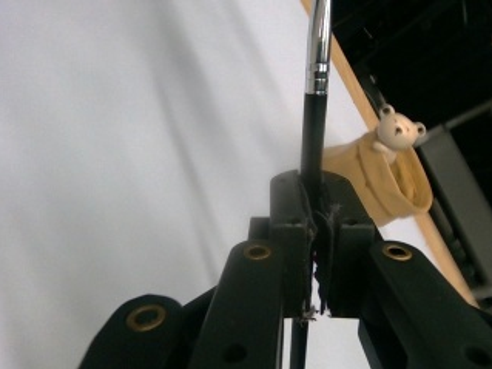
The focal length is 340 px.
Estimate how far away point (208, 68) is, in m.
0.276
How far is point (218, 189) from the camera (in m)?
0.234
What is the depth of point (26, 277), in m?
0.146
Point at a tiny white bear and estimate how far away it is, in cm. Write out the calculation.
Location: (400, 132)
Edge pixels: (374, 149), (406, 118)
Apparent size = sqrt((406 - 374)^2 + (149 - 118)^2) = 45 px
Real size: about 3.1 cm
Depth = focal length * real size / apparent size = 340 * 3.1 / 45 = 23.4 cm
